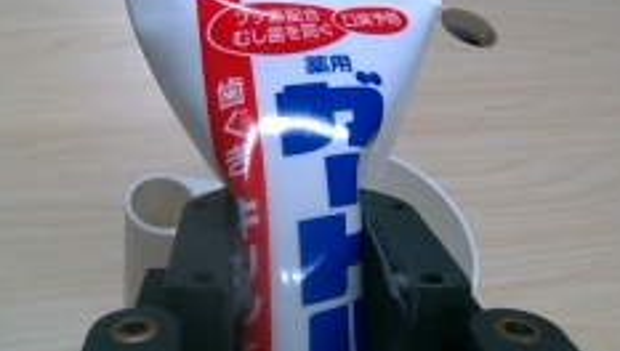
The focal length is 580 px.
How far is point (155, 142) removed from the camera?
31.3cm

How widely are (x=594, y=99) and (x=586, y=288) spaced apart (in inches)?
7.44

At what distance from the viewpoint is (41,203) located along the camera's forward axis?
0.267m

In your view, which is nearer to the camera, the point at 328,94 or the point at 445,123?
the point at 328,94

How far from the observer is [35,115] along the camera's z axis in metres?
0.299

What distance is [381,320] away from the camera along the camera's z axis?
3.29 inches

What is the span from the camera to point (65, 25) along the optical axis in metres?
0.349

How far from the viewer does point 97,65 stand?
13.26 inches

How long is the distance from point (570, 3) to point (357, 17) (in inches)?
21.13

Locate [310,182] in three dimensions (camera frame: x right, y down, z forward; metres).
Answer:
(0.000, 0.001, 0.089)

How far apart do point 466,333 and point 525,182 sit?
0.334 meters

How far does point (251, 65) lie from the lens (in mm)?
91

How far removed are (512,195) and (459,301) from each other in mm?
315

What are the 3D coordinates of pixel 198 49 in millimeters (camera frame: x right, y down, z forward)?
(-18, -20, 90)

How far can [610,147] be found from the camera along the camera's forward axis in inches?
17.33

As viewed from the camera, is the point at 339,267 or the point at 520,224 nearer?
the point at 339,267

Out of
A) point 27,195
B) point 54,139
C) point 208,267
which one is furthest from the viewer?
point 54,139

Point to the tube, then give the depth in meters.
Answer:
(302, 283), 0.086 meters
